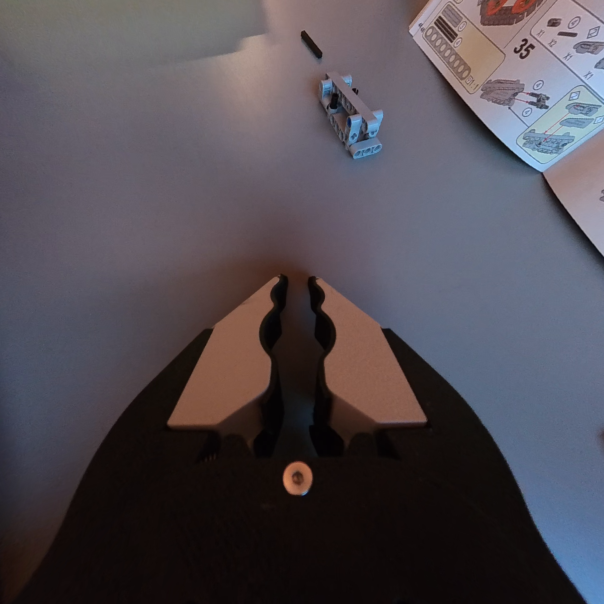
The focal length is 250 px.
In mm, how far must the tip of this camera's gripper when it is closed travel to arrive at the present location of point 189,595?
130

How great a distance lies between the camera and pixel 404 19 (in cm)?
24.0

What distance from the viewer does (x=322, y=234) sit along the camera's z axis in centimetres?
16.7

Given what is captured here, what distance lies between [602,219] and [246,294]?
234 mm

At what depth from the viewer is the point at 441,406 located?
6.8 centimetres

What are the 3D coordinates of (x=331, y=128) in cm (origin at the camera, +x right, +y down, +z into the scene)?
(2.3, -13.3, 19.4)

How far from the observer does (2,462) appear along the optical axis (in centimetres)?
12.0

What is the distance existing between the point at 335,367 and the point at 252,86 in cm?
23.3

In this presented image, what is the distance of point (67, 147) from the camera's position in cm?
17.4

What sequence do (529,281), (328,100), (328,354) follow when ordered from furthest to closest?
(328,100) > (529,281) > (328,354)

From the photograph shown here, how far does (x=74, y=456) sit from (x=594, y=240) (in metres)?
0.330

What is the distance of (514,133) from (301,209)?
163 mm

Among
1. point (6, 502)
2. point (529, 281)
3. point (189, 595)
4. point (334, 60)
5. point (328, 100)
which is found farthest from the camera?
point (334, 60)

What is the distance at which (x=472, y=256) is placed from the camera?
0.553 feet

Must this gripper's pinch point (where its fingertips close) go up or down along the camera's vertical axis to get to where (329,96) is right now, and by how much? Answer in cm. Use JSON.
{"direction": "up", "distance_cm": 14.4}

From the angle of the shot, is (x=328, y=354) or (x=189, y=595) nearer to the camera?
(x=189, y=595)

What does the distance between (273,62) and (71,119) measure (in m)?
0.160

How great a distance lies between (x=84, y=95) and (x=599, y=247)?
37.8 cm

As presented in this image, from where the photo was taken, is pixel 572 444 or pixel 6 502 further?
pixel 572 444

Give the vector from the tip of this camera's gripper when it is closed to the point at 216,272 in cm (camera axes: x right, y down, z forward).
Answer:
(-5.0, -0.5, 0.2)

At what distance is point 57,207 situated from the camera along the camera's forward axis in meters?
0.161

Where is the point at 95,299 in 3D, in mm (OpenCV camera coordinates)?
(-118, -2, 145)

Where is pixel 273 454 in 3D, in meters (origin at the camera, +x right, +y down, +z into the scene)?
(-0.014, 0.077, 0.128)

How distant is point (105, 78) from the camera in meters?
0.195

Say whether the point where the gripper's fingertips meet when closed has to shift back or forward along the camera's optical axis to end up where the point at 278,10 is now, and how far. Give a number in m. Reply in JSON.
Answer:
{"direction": "forward", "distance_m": 0.079}

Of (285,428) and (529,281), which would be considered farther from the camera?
(529,281)

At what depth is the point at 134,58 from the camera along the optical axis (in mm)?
203
